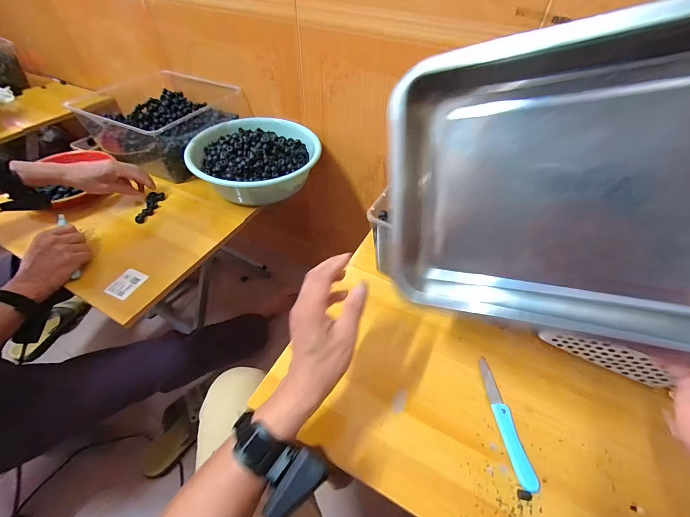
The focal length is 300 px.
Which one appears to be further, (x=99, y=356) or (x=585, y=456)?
(x=99, y=356)

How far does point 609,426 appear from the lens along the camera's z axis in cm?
41.1

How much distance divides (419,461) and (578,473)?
0.20 m

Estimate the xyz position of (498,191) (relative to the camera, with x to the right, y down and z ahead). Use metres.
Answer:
(0.166, -0.072, 0.325)

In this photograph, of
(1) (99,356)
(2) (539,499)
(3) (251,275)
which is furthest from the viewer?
(3) (251,275)

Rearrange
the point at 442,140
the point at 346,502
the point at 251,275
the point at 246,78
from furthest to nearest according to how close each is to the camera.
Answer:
the point at 251,275 → the point at 246,78 → the point at 346,502 → the point at 442,140

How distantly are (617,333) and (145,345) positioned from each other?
0.76 m

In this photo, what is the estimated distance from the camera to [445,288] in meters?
0.35

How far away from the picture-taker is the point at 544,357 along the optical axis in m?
0.48

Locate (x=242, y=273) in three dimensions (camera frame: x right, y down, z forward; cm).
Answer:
(-41.4, 6.0, 121.8)

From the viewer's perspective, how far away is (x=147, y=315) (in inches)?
39.70

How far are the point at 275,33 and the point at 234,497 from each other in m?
0.84

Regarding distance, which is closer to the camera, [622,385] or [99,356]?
[622,385]

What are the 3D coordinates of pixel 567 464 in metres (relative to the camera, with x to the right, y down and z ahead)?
(0.286, 0.264, 0.387)

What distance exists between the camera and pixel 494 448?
394mm

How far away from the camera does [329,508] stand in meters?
0.70

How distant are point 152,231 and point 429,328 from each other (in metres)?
0.63

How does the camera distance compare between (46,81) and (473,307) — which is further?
(46,81)

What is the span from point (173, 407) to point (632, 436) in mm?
957

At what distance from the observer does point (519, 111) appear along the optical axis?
0.29m

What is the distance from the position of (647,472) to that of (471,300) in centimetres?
32.1

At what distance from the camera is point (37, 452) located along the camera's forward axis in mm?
527

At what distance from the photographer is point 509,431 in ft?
1.32
